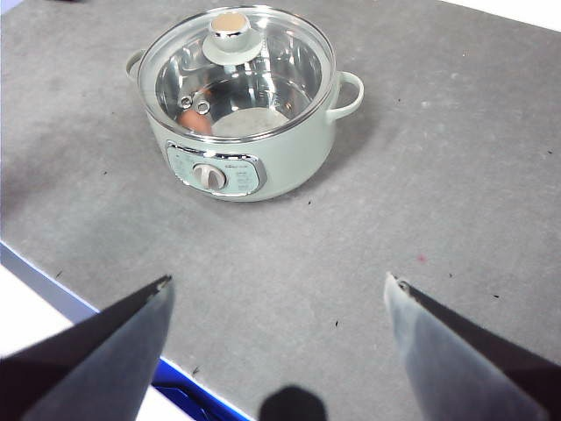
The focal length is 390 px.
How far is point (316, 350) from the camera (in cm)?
43.0
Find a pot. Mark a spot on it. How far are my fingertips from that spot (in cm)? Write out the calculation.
Where the fingertips would meet: pixel (290, 304), depth ≈ 12.3 cm
Pot: pixel (289, 149), depth ≈ 44.9 cm
Forward = object depth - fingertip depth = 44.9 - 12.3 = 32.6 cm
Right of the fingertips ≈ 0.1 cm
Down from the fingertips ≈ -9.8 cm
Distance = √(forward² + right² + down²) = √(32.6² + 0.1² + (-9.8)²) = 34.0 cm
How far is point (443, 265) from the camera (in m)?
0.47
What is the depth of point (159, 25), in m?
0.74
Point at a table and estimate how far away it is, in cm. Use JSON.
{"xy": [439, 220], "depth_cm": 50.5}
